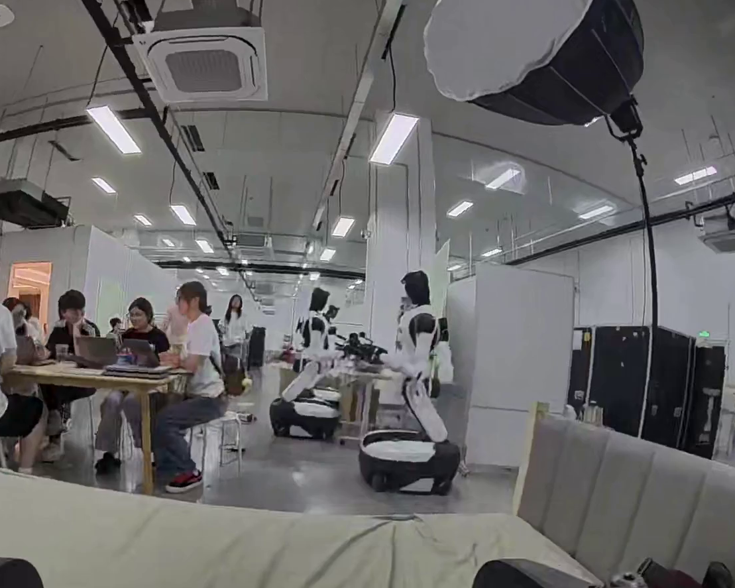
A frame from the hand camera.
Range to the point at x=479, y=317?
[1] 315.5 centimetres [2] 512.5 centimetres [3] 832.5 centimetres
1
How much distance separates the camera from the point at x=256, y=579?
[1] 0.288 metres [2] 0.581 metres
2
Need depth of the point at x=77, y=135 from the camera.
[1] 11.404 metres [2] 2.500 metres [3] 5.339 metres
3
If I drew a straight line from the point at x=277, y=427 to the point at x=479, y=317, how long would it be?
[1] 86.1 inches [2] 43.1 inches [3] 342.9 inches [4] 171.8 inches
1
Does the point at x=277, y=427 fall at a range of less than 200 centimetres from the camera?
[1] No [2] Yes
1
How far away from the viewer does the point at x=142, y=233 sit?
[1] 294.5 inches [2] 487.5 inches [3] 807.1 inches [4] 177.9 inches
1
